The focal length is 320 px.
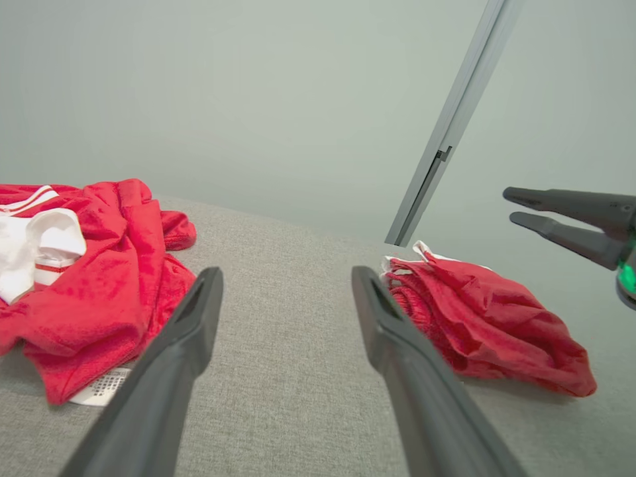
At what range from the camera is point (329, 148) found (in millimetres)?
708

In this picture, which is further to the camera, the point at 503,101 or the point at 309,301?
the point at 503,101

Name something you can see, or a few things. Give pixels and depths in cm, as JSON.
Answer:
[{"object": "crumpled garment", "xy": [89, 292], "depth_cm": 18.7}, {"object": "label", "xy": [102, 387], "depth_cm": 17.6}, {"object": "folded garment", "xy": [486, 324], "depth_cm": 27.5}]

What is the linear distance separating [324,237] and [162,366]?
39.1 cm

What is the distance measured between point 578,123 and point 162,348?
94.8 centimetres

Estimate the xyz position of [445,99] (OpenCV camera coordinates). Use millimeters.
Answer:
(261, -285, 695)

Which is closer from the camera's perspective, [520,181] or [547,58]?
[547,58]

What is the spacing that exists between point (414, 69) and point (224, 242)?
1.776 ft

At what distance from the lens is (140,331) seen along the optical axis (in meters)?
0.18

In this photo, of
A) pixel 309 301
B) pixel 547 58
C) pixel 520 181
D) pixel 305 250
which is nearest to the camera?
pixel 309 301

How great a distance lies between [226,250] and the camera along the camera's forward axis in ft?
1.12

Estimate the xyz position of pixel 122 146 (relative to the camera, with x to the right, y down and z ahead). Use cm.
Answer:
(-40.7, -19.4, 65.2)

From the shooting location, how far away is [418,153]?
738 millimetres

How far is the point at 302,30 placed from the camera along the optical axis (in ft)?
1.99

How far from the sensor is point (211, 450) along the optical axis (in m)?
0.17

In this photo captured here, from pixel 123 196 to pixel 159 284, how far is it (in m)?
0.14

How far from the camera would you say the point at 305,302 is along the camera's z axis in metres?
0.30

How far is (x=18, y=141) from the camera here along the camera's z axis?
2.030 ft
